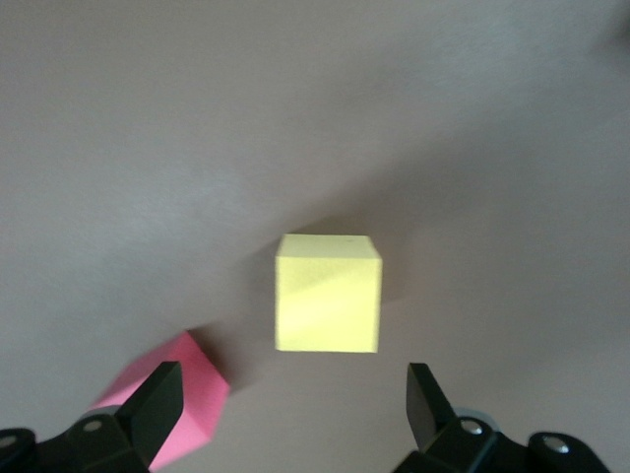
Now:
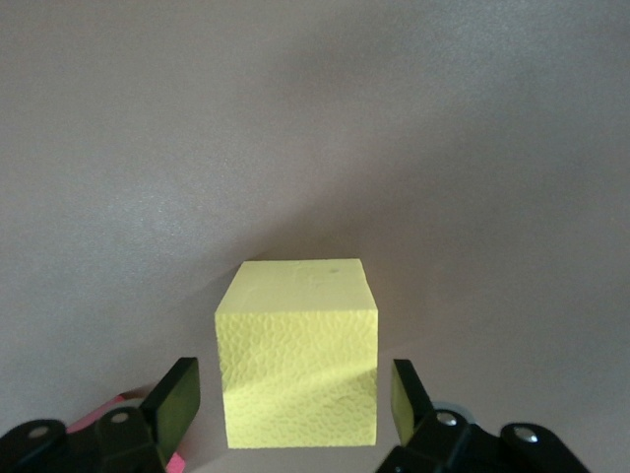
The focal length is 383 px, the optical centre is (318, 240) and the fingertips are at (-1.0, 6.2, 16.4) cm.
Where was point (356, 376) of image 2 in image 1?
[364, 302]
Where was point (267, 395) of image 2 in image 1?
[305, 313]
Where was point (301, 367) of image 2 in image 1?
[329, 294]
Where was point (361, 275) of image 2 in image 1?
[369, 243]
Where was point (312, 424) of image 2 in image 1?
[334, 334]
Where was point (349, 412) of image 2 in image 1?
[359, 327]
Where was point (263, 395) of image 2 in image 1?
[303, 313]
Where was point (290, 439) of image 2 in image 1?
[320, 345]
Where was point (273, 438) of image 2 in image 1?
[308, 343]
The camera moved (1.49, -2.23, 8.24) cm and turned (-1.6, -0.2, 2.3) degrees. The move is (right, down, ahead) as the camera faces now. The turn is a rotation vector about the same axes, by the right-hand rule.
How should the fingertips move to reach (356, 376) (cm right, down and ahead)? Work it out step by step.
In image 1: (364, 302)
Lens distortion: small
With the camera's turn undone = (364, 302) rotated by (1.6, 0.2, -2.3) degrees = (367, 289)
Parallax in y = 289 - 376 = -87 px
Pixels from centre = 289 - 240 = 49 px
Depth = (focal length · move down - pixels from centre · move ahead) / parallax = (383 · (-2.23) - 49 · 8.24) / (-87) = (-854.09 - 403.76) / (-87) = -1257.85 / (-87) = 14.5 cm
Right of the camera = (x - centre x) · depth / focal length = (356 - 318) · 14.5 / 383 = 1.4 cm
Down from the camera = (y - centre y) · depth / focal length = (376 - 240) · 14.5 / 383 = 5.1 cm
Offset = (right, down, depth) - fingertips = (1.4, 5.1, 14.5) - (-1.0, 6.2, 16.4) = (2.4, -1.1, -1.9) cm
Would closing now pinch that exact spot? maybe
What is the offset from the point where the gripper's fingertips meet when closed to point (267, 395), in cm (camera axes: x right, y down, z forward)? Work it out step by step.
In image 1: (305, 313)
Lens distortion: small
With the camera's turn undone = (305, 313) rotated by (1.6, 0.2, -2.3) degrees = (309, 302)
Parallax in y = 302 - 395 = -93 px
Pixels from centre = 302 - 240 = 62 px
Depth = (focal length · move down - pixels from centre · move ahead) / parallax = (383 · (-2.23) - 62 · 8.24) / (-93) = (-854.09 - 510.88) / (-93) = -1364.97 / (-93) = 14.7 cm
Right of the camera = (x - centre x) · depth / focal length = (267 - 318) · 14.7 / 383 = -2.0 cm
Down from the camera = (y - centre y) · depth / focal length = (395 - 240) · 14.7 / 383 = 5.9 cm
Offset = (right, down, depth) - fingertips = (-2.0, 5.9, 14.7) - (-1.0, 6.2, 16.4) = (-1.0, -0.3, -1.7) cm
Would closing now pinch that exact spot? yes
